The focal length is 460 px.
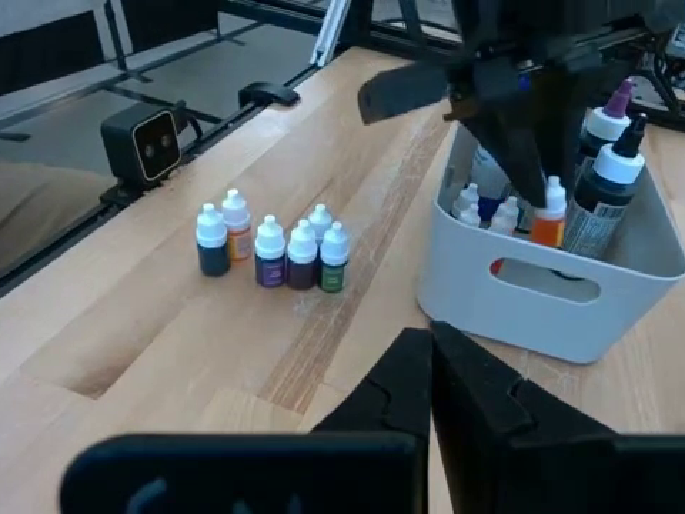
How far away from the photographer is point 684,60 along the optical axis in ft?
5.767

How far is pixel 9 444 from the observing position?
0.215 metres

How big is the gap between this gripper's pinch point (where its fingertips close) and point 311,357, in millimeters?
162

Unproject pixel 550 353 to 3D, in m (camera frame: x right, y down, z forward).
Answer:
(0.127, 0.059, 0.272)

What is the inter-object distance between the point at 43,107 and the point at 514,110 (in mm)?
2343

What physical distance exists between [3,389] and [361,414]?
0.790ft

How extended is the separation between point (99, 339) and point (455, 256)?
0.197 metres

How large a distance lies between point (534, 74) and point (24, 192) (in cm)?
61.3

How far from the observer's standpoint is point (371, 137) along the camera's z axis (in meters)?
0.462

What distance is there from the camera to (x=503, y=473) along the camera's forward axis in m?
0.057

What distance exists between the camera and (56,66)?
2.141 metres

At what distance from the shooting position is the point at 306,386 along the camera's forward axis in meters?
0.247

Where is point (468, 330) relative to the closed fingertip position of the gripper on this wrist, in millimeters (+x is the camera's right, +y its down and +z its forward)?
(58, 27, 174)

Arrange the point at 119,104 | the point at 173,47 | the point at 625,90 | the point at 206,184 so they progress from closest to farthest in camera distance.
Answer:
the point at 625,90, the point at 206,184, the point at 119,104, the point at 173,47

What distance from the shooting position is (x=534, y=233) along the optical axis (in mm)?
290

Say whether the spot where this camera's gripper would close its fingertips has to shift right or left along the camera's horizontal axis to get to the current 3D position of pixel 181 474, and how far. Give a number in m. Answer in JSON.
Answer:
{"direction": "left", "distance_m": 0.033}

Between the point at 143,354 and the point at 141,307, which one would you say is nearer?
the point at 143,354

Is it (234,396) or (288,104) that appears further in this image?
(288,104)

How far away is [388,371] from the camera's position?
0.077m

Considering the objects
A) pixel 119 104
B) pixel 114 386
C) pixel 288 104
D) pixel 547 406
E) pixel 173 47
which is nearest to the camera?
pixel 547 406

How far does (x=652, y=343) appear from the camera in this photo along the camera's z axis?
0.290m

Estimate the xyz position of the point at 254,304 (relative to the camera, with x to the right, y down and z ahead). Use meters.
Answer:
(-0.052, 0.029, 0.287)

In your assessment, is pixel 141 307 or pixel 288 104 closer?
pixel 141 307

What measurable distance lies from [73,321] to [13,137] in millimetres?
1997

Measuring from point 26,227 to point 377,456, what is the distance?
0.678m

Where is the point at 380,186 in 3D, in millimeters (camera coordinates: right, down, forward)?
(34, -61, 399)

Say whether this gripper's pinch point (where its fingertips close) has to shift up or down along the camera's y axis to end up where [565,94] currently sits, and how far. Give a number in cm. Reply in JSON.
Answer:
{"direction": "up", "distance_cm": 10.7}
